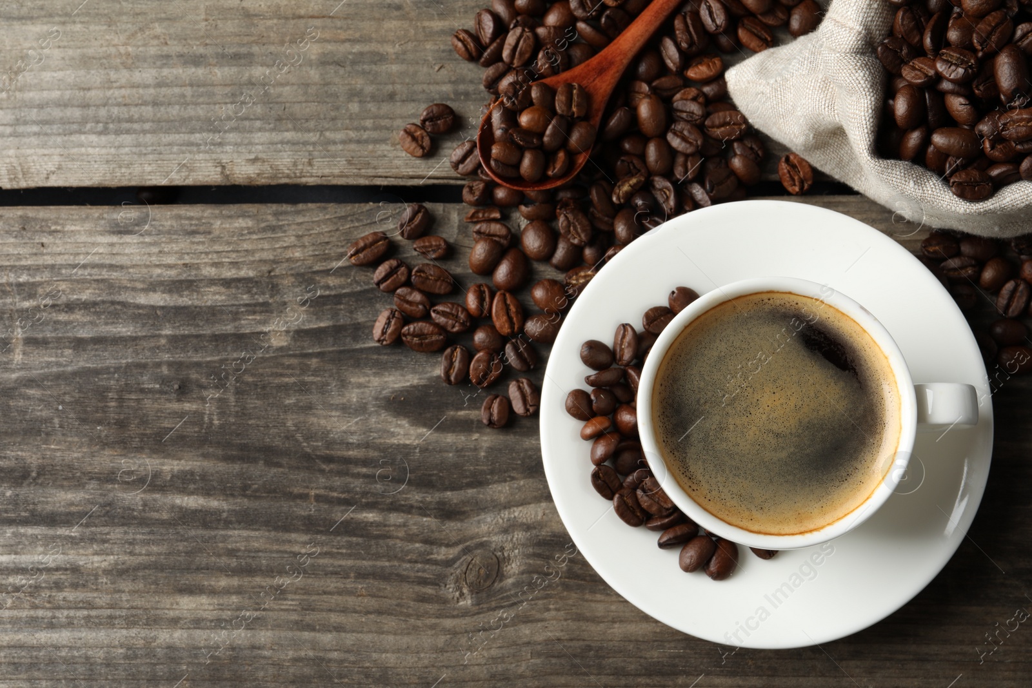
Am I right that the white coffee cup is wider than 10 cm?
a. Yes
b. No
b. No
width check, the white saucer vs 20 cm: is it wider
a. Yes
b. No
b. No
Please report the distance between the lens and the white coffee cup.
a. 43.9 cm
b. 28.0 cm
b. 28.0 cm
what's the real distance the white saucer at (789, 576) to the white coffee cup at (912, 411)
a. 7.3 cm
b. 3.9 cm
a. 7.3 cm
